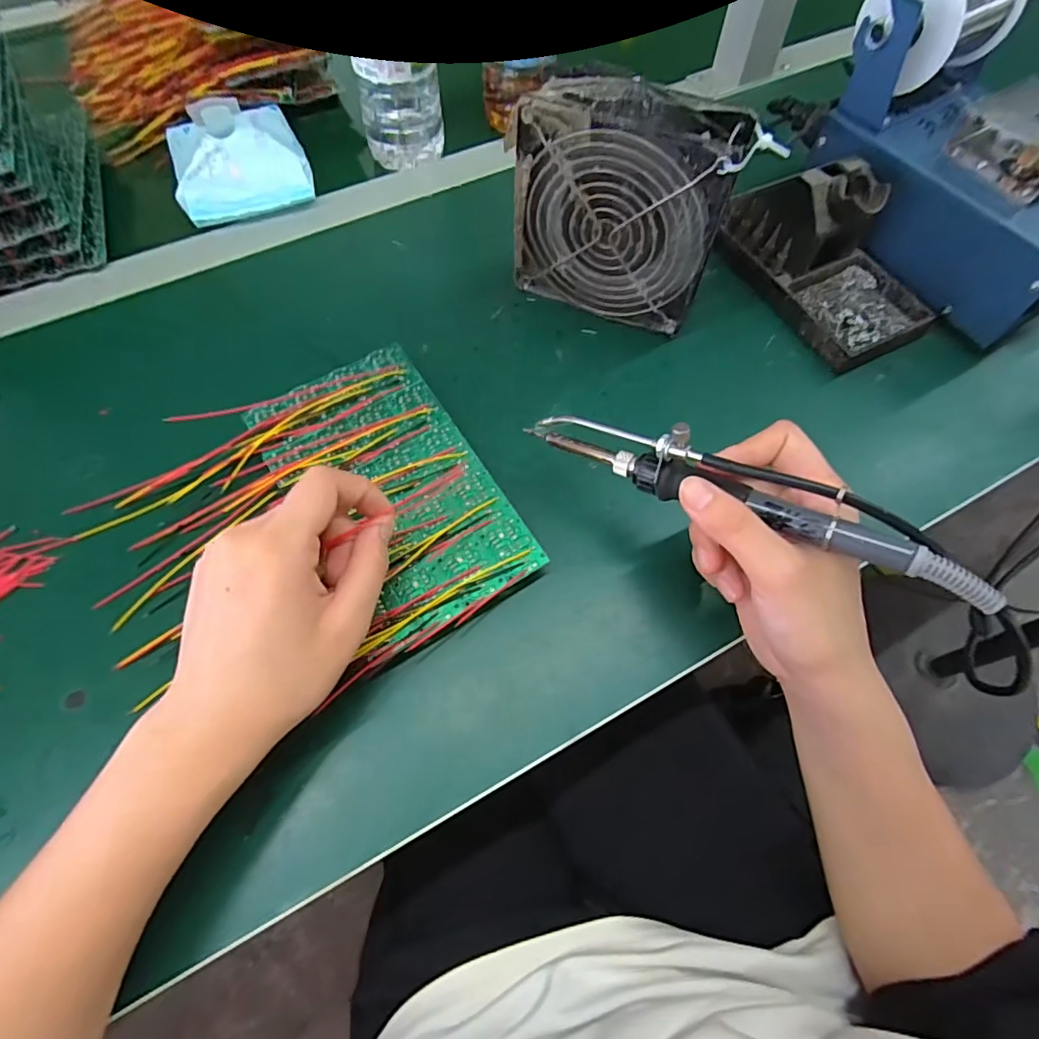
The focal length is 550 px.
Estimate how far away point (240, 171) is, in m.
0.398
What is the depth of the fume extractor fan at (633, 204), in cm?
33.0
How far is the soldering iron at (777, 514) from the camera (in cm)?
24.4
